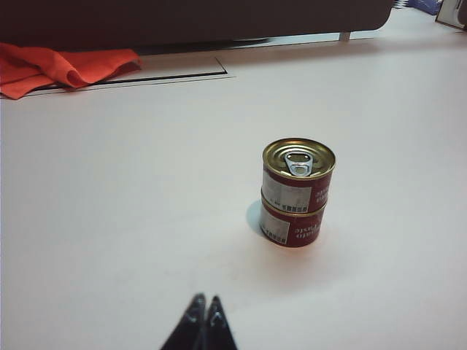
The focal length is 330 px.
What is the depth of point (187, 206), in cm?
31.4
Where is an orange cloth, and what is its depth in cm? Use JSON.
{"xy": [28, 68], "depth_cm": 57.1}
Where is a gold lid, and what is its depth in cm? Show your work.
Position in the image: (302, 151)
Opposite edges: (263, 159), (335, 159)
Span in pixels = 335 - 263 = 72 px
Actual span ≈ 5.2 cm
Depth = focal length * actual span / span in pixels = 330 * 5.2 / 72 = 23.8 cm
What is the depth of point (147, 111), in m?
0.476
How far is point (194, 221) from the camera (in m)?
0.299
